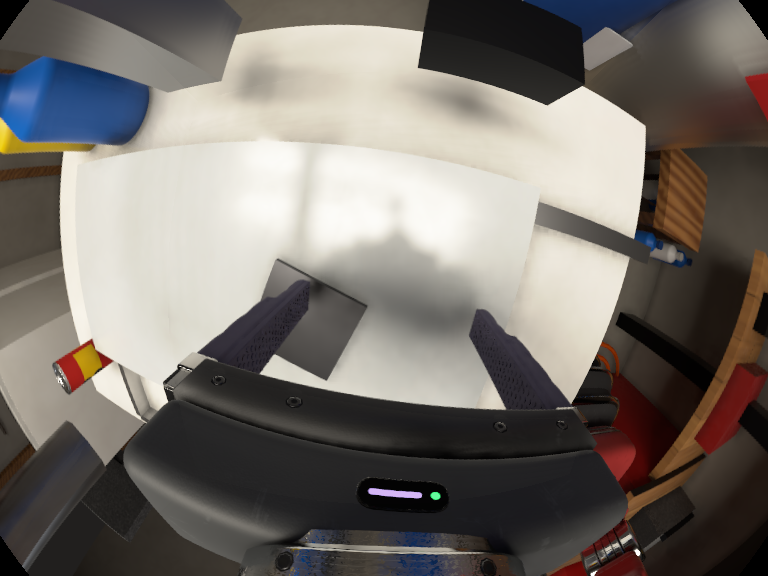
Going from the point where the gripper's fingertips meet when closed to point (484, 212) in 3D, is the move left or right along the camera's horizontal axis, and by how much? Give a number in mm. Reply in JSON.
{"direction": "right", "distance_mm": 75}

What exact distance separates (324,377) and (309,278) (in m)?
0.099

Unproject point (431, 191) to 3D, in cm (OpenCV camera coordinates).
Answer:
(3.7, -7.6, 20.5)

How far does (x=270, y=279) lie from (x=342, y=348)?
0.088 meters

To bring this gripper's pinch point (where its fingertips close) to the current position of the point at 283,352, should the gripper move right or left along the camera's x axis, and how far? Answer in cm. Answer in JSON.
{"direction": "left", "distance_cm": 10.2}

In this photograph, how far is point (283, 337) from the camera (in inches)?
6.19

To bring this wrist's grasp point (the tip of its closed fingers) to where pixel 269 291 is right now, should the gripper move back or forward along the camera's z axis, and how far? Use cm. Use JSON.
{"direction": "forward", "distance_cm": 2.1}

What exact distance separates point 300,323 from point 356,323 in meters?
0.051

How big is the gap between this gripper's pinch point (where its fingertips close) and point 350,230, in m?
0.071

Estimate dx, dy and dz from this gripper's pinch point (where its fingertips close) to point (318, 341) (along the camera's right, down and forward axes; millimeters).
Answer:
(-65, 32, 33)

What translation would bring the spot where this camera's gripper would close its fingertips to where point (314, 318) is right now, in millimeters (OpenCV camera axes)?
(-67, 10, 26)

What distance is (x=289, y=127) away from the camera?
227 millimetres

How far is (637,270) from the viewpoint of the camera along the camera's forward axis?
1.052 m

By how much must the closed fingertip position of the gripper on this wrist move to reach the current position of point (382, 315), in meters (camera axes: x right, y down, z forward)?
(-0.007, 0.007, 0.029)

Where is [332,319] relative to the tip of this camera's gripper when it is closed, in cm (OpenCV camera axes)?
(-5.0, 1.1, 2.6)

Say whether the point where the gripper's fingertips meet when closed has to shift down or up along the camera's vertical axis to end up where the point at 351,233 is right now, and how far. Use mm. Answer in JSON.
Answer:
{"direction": "up", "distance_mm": 60}

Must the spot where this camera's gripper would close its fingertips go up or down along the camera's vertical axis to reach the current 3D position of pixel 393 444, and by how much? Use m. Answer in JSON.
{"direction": "down", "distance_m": 0.021}

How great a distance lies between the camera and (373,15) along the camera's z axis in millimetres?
778

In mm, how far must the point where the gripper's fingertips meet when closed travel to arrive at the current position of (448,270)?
58

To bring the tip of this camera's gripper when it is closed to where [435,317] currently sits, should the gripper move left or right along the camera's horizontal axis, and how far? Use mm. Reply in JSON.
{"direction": "right", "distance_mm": 39}
